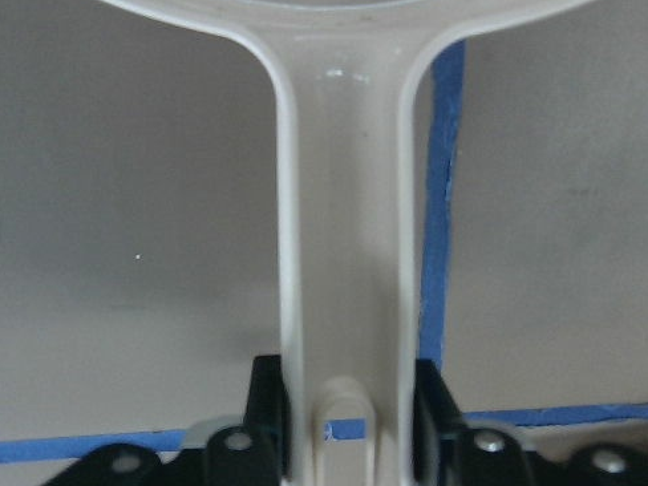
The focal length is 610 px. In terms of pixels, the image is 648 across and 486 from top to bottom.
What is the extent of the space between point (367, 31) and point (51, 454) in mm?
180

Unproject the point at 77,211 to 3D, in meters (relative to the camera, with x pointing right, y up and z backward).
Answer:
(-0.081, 0.010, -0.199)

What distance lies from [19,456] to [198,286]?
0.091m

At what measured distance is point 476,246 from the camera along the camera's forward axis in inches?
8.57

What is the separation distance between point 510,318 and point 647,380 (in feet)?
0.203

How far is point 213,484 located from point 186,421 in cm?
13.0

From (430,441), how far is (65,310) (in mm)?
138

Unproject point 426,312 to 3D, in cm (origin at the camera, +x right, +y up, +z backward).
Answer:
(3.7, -2.5, -22.1)

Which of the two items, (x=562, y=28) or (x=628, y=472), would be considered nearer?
(x=628, y=472)

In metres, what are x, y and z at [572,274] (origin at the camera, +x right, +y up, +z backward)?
(0.089, -0.011, -0.224)

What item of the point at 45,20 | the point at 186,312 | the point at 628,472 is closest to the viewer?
the point at 628,472

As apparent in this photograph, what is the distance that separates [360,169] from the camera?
15.4cm

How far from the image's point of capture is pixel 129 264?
20.5 cm

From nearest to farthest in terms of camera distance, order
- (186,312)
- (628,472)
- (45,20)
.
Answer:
(628,472) < (45,20) < (186,312)

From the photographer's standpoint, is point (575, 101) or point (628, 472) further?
point (575, 101)

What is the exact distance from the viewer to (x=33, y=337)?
8.11 inches

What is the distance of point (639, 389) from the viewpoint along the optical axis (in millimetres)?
238

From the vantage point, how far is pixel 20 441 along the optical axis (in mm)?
214

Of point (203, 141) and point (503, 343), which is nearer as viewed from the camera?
point (203, 141)

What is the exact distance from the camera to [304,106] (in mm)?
152

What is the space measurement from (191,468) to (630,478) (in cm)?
7.4

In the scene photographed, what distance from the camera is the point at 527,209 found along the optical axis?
0.712ft

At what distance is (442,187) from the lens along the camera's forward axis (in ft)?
0.693
